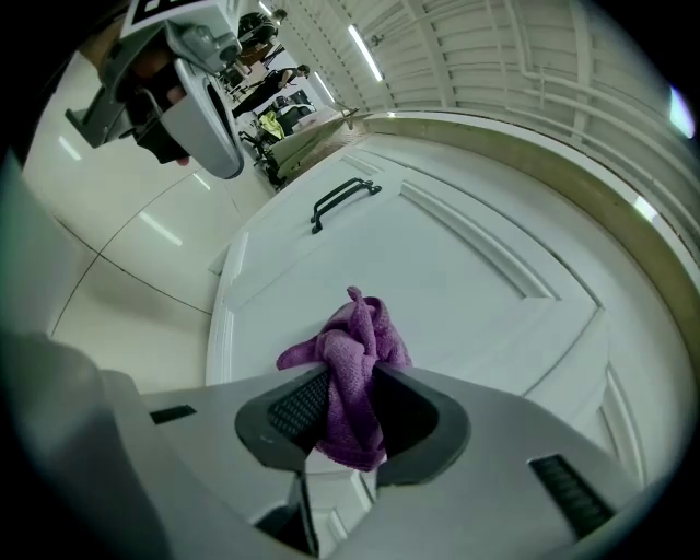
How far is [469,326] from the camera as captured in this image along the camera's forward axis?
103mm

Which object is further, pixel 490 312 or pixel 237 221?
pixel 237 221

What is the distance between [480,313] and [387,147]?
0.381m

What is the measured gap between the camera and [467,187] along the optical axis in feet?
0.525

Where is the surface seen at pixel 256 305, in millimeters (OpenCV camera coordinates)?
(-151, 38, 234)

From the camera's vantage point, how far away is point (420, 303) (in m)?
0.129

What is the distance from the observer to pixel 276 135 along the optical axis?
1762 mm

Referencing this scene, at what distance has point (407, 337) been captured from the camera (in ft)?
0.396

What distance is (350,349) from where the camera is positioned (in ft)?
0.334

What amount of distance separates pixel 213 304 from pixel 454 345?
2.161 feet

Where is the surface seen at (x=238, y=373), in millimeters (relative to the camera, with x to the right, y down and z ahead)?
(-158, 127, 185)

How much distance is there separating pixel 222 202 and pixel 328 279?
3.530ft

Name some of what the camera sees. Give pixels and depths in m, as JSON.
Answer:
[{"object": "cloth", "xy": [348, 376], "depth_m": 0.092}]

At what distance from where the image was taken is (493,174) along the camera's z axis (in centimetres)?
15.0

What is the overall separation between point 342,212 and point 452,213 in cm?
15.2

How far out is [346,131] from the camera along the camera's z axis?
2509 millimetres

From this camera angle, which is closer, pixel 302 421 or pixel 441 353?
pixel 302 421

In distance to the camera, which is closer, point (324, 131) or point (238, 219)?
point (238, 219)
